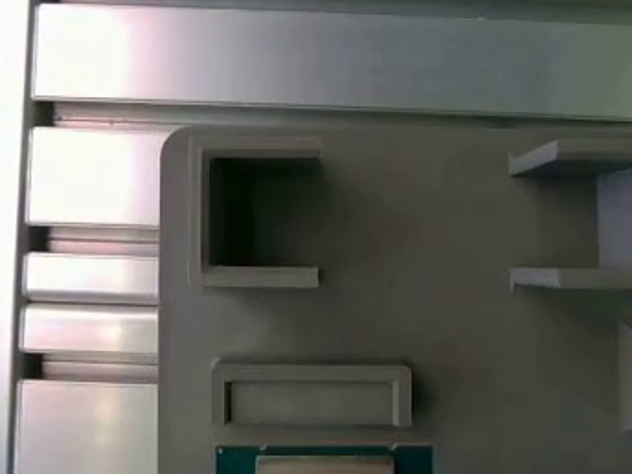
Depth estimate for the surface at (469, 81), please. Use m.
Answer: Roughly 0.231 meters.
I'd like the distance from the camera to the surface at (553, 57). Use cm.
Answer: That's 23.2 centimeters.
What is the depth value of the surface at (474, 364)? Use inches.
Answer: Its depth is about 8.8 inches.
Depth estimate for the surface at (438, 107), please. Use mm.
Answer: Maybe 231 millimeters.
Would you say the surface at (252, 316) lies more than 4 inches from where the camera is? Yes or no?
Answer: yes
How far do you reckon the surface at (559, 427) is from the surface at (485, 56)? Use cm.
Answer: Estimated: 11.8 centimeters.
